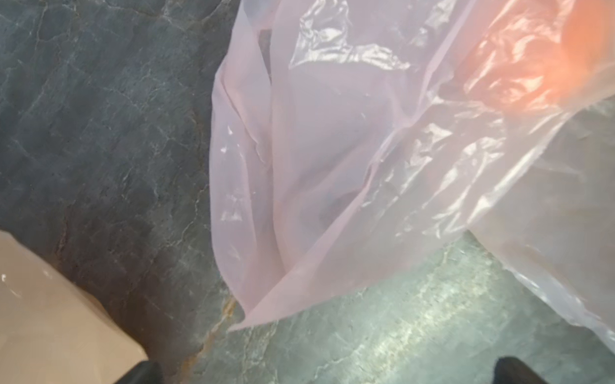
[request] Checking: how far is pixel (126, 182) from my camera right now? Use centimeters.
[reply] about 19.9 cm
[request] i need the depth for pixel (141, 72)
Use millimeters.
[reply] about 190 mm
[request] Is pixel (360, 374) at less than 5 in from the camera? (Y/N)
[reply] N
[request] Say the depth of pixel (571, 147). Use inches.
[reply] about 6.4 in
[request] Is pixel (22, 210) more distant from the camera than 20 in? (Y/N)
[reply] N
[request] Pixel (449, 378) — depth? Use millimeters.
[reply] about 185 mm
